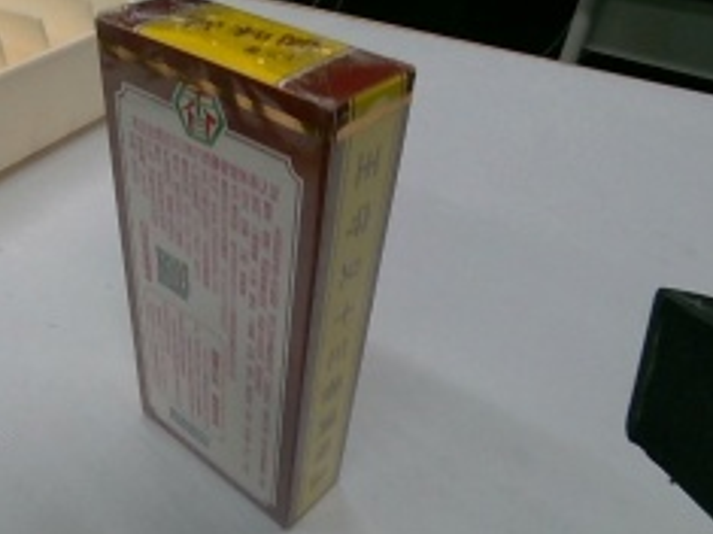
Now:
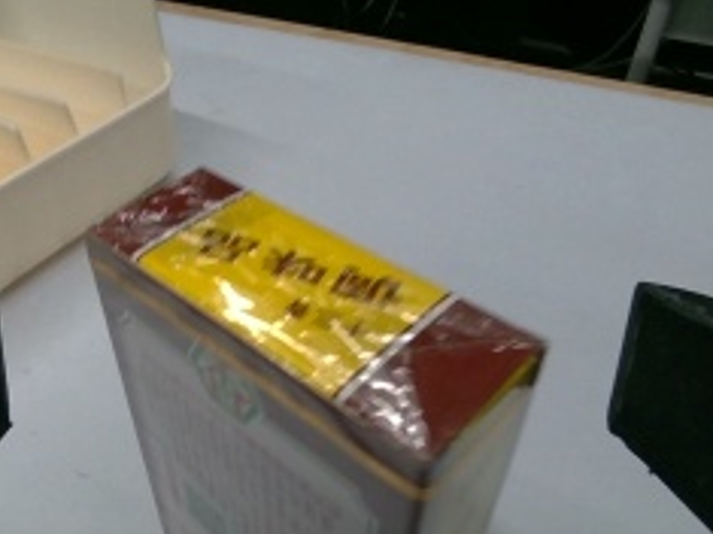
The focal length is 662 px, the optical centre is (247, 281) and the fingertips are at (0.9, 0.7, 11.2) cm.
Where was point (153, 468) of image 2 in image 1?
[129, 248]
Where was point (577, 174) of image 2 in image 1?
[488, 117]
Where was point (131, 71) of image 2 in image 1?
out of view
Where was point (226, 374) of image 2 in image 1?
[200, 103]
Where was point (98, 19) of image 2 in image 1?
out of view
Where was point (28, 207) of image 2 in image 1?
[5, 107]
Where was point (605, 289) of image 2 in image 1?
[502, 202]
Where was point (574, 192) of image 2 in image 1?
[484, 131]
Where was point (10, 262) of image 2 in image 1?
out of view
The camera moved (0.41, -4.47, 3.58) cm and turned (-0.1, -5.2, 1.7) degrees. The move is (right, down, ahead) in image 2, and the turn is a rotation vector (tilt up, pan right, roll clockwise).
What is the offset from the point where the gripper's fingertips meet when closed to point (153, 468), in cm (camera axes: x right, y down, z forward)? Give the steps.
Match in image 1: (129, 248)
Lens distortion: small
Corrected for the turn = (129, 248) rotated by (0.1, 5.2, -1.7) degrees = (189, 250)
Disparity in y = 250 - 468 = -218 px
Pixels from centre = 250 - 281 = -31 px
Depth = (focal length · move down - pixels from centre · move ahead) / disparity = (662 · (-4.47) - (-31) · 3.58) / (-218) = (-2959.14 - (-110.98)) / (-218) = -2848.16 / (-218) = 13.1 cm
Right of the camera = (x - centre x) · depth / focal length = (153 - 247) · 13.1 / 662 = -1.9 cm
Down from the camera = (y - centre y) · depth / focal length = (468 - 281) · 13.1 / 662 = 3.7 cm
Offset = (right, down, depth) - fingertips = (-1.9, 3.7, 13.1) - (0.9, 0.7, 11.2) = (-2.8, 3.0, 1.9) cm
Between the fingers? no
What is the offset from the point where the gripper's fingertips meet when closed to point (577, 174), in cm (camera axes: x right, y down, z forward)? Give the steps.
Match in image 1: (488, 117)
Lens distortion: small
Corrected for the turn = (488, 117) rotated by (0.1, 5.2, -1.7) degrees = (553, 101)
Disparity in y = 101 - 174 = -73 px
Pixels from centre = 101 - 281 = -180 px
Depth = (focal length · move down - pixels from centre · move ahead) / disparity = (662 · (-4.47) - (-180) · 3.58) / (-73) = (-2959.14 - (-644.4)) / (-73) = -2314.74 / (-73) = 31.7 cm
Right of the camera ≈ 15.9 cm
Down from the camera ≈ -5.2 cm
Offset = (right, down, depth) - fingertips = (15.9, -5.2, 31.7) - (0.9, 0.7, 11.2) = (15.0, -5.9, 20.5) cm
Between the fingers? no
